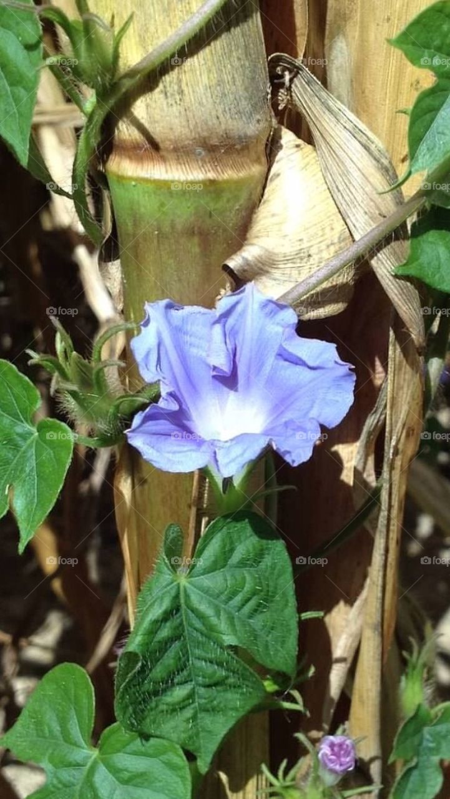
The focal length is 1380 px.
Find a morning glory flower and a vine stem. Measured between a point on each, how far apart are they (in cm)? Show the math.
Morning glory flower: pixel (233, 385), depth ≈ 27.3 cm
Vine stem: pixel (355, 250), depth ≈ 27.7 cm
Offset across the image ≈ 3.7 cm
Depth offset = 27.7 − 27.3 = 0.4 cm
Total distance = √(offset across the image² + depth offset²) = √(3.7² + 0.4²) = 3.7 cm
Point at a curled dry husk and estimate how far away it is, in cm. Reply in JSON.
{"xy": [356, 180], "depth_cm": 28.0}
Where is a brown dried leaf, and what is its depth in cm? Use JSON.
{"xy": [296, 231], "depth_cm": 28.3}
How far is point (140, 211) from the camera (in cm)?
27.8
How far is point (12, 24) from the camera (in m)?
0.27
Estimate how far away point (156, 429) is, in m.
0.25
